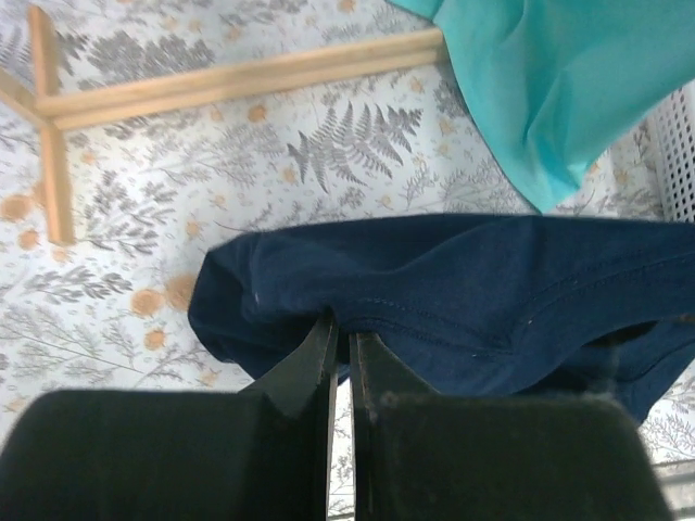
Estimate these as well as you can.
[INFO] the spot at pixel [73, 223] observed depth: 44.0 cm
[INFO] the spot at pixel [28, 187]–the spot at pixel [302, 163] distance: 29.4 cm
[INFO] the spot at pixel [554, 147] distance from viewpoint: 43.2 cm
[INFO] the spot at pixel [28, 187] range from camera: 44.6 cm
[INFO] the spot at pixel [73, 223] to the spot at pixel [554, 147] straight line: 50.8 cm
